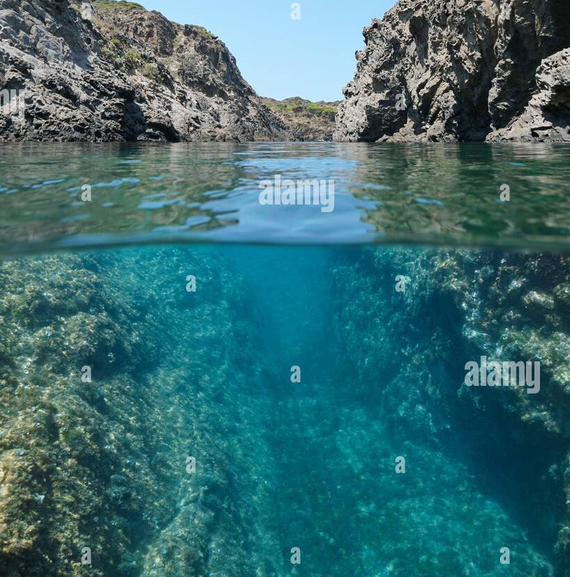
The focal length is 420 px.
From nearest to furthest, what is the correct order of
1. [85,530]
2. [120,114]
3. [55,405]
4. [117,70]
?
[85,530], [55,405], [120,114], [117,70]

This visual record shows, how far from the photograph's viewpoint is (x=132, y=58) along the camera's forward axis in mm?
45544

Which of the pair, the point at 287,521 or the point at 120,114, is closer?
the point at 287,521

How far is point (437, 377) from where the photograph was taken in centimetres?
1795

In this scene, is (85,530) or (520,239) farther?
(85,530)

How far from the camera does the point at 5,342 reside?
11.9 meters

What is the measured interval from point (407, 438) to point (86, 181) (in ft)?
50.8

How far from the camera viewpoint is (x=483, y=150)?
19.4 m

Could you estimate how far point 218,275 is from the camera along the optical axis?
111ft

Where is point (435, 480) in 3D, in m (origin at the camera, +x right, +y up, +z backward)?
(5.33, -6.57, -15.95)

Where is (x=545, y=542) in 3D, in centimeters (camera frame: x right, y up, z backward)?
(697, -662, -1224)

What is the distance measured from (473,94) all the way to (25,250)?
35.6m

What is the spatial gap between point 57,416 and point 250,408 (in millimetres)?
10420

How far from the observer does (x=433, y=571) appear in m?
12.3

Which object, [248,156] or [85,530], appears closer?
[85,530]

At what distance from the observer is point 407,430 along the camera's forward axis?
18.6 metres

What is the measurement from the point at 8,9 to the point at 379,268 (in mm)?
28841

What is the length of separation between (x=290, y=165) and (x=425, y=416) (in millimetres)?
11636

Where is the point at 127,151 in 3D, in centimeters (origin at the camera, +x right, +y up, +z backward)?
(-678, 599, -1771)

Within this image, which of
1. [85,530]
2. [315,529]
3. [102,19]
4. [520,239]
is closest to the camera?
[520,239]

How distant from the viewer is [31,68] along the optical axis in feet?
67.5

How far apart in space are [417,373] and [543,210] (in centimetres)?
1328

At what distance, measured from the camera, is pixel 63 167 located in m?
11.2
